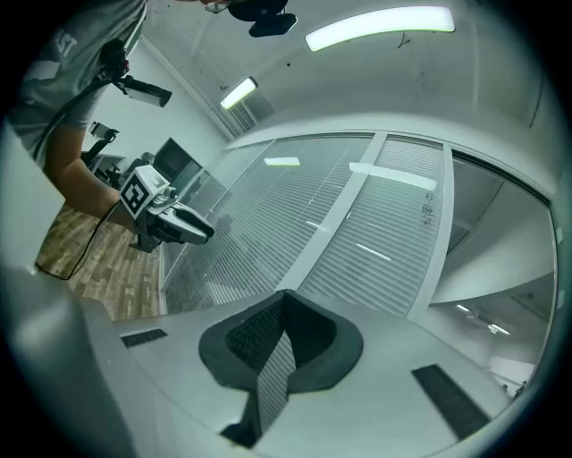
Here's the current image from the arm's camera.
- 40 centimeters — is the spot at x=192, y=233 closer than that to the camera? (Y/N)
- Y
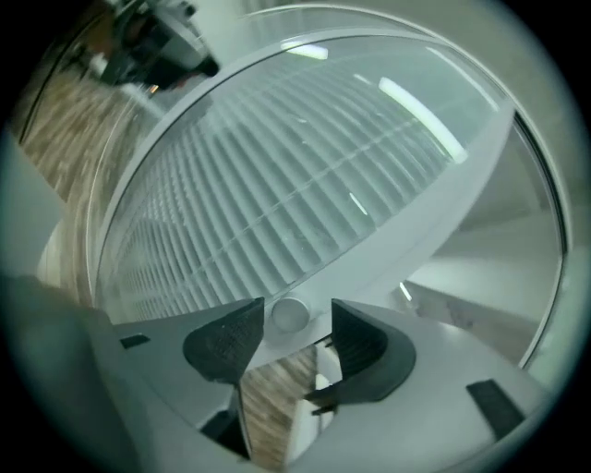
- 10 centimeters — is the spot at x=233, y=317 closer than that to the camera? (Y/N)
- Y
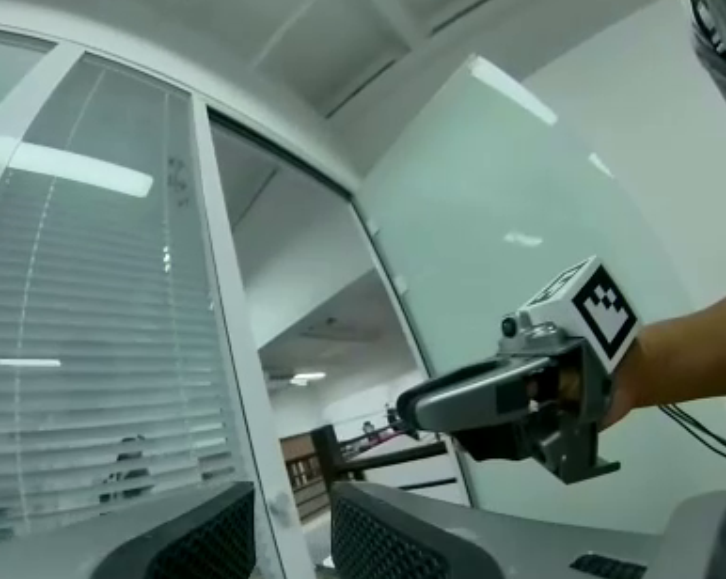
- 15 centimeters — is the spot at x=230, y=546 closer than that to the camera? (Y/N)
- Y
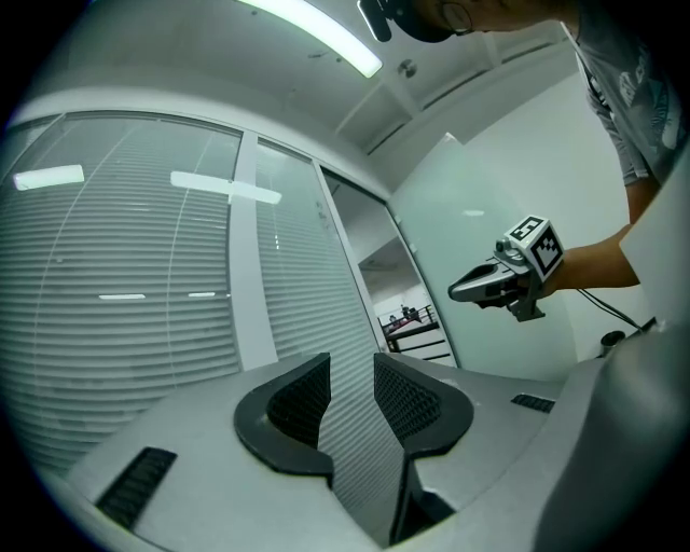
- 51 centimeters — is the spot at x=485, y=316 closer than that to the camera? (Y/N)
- N
